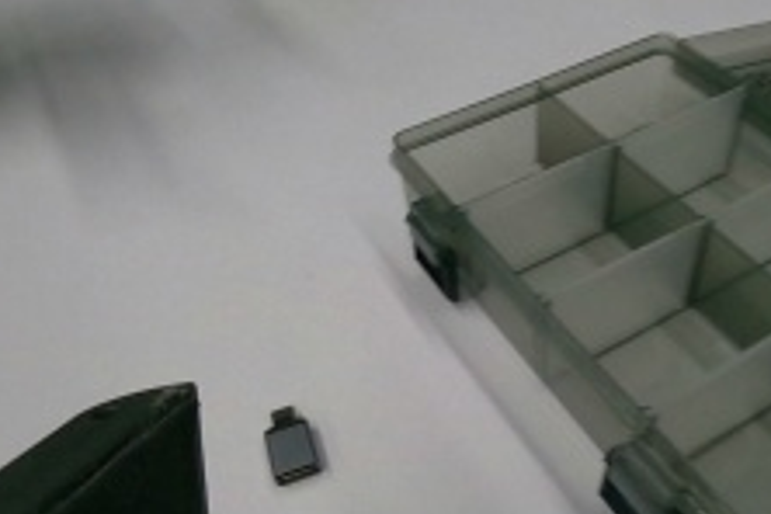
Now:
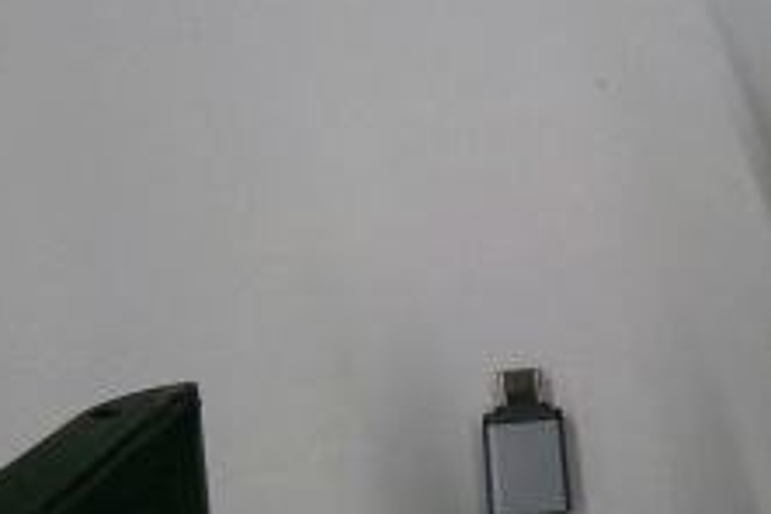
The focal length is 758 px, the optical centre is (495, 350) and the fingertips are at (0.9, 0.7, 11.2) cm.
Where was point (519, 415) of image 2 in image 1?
[282, 426]
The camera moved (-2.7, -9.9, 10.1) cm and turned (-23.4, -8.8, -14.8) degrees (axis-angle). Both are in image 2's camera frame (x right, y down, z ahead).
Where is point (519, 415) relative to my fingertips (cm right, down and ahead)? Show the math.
Match in image 1: (282, 426)
Lens distortion: small
With the camera's turn undone = (282, 426) rotated by (23.4, 8.8, 14.8) degrees = (424, 69)
Shift in y = 69 - 415 = -346 px
Pixels from centre = 69 - 350 = -281 px
Depth = (focal length × move down - pixels from centre × move ahead) / shift = (758 × (-9.9) - (-281) × 10.1) / (-346) = (-7504.2 - (-2838.1)) / (-346) = -4666.1 / (-346) = 13.5 cm
Right of the camera = (x - centre x) × depth / focal length = (519 - 495) × 13.5 / 758 = 0.4 cm
Down from the camera = (y - centre y) × depth / focal length = (415 - 350) × 13.5 / 758 = 1.2 cm
From the fingertips = (right, down, depth) - fingertips = (0.4, 1.2, 13.5) - (0.9, 0.7, 11.2) = (-0.5, 0.5, 2.3) cm
Between the fingers? no
